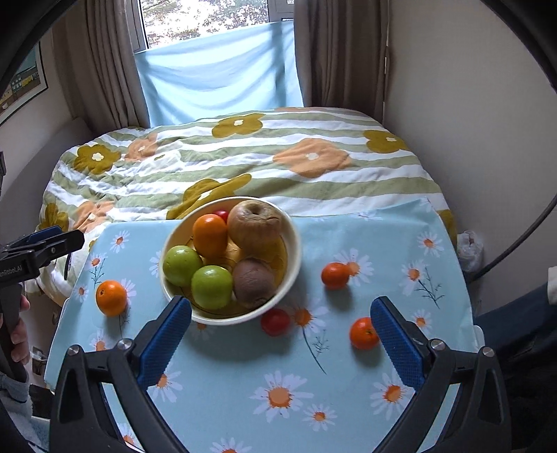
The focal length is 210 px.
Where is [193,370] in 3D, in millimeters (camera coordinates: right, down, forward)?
(-105, 162, 210)

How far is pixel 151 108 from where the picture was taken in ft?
3.792

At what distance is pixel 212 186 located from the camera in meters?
0.687

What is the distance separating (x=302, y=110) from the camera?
1.008 metres

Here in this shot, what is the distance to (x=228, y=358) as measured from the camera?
0.221 meters

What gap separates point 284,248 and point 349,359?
171 millimetres

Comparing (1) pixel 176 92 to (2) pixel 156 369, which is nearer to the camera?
(2) pixel 156 369

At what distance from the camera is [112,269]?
1.001ft

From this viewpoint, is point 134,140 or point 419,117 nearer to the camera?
point 419,117

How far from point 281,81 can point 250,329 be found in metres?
1.484

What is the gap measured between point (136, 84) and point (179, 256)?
4.997 feet

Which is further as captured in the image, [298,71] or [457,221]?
[298,71]

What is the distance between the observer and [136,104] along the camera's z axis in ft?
3.405

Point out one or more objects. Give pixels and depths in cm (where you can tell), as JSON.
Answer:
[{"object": "small table", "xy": [400, 244], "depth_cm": 29.9}, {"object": "dark cable", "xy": [522, 237]}, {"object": "red tomato", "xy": [275, 321], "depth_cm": 22.4}, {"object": "brown apple", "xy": [255, 224], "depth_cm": 25.3}, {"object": "cream bowl", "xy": [294, 256], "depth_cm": 26.6}, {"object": "flowered striped quilt", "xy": [244, 157], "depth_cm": 78.5}]

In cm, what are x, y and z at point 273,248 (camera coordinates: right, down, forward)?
(-0.8, 1.5, 30.2)

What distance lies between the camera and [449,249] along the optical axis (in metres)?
0.270

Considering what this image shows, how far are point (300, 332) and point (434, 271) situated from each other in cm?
22.4

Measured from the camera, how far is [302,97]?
3.908 ft
